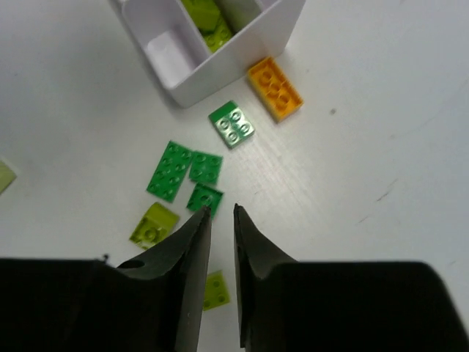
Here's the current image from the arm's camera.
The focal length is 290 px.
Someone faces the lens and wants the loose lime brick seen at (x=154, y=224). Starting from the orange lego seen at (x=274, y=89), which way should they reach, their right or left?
right
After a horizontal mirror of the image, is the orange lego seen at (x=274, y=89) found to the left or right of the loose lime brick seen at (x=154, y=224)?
left
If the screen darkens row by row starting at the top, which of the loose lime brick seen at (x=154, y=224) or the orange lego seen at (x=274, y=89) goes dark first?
the orange lego
